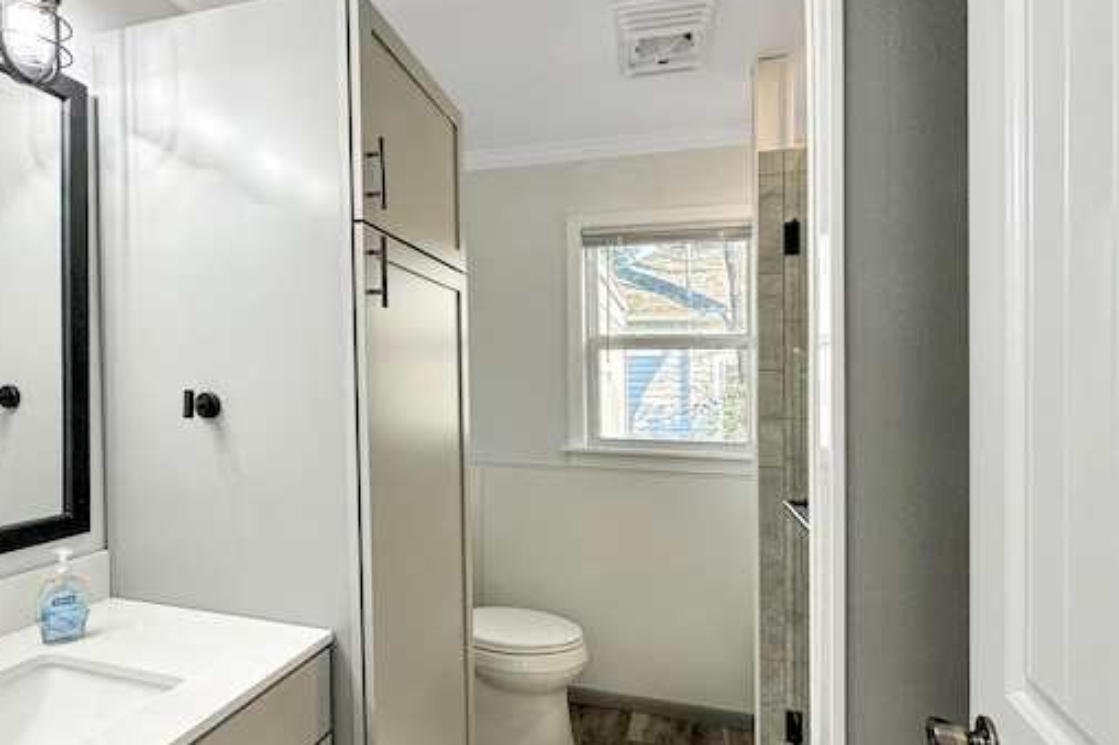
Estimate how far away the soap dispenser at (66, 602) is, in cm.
134.1
